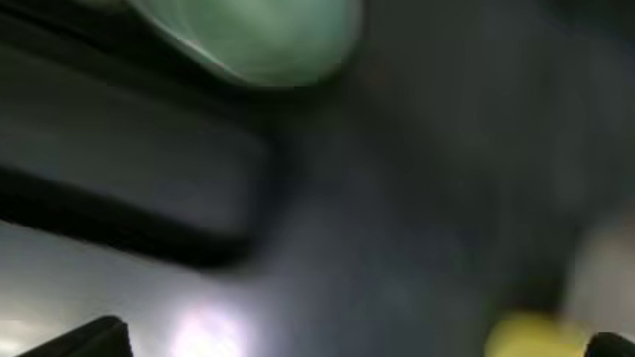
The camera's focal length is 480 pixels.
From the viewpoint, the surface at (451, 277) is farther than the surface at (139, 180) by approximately six centimetres.
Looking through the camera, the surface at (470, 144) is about thirty-two centimetres away.
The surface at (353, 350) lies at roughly thirty centimetres from the camera.
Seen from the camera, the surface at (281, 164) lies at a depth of twenty-eight centimetres.
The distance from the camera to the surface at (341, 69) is twenty-nine centimetres.
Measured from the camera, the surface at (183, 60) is twenty-six centimetres away.
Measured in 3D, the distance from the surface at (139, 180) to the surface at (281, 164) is eight centimetres.
